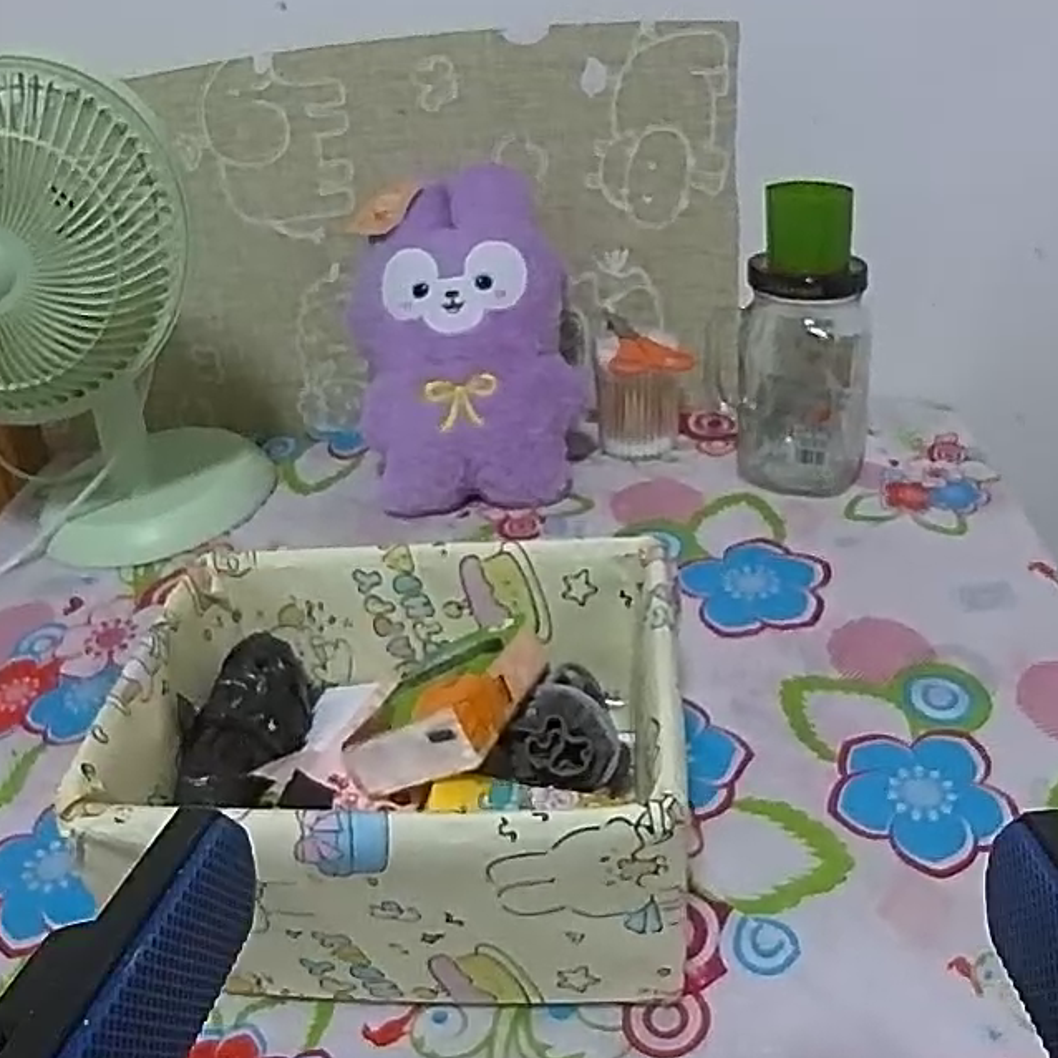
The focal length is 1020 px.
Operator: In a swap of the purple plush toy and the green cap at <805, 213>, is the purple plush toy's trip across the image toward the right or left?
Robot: right
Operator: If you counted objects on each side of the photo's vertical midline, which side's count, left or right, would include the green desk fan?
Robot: left
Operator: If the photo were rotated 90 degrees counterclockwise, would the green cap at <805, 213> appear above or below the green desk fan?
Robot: above
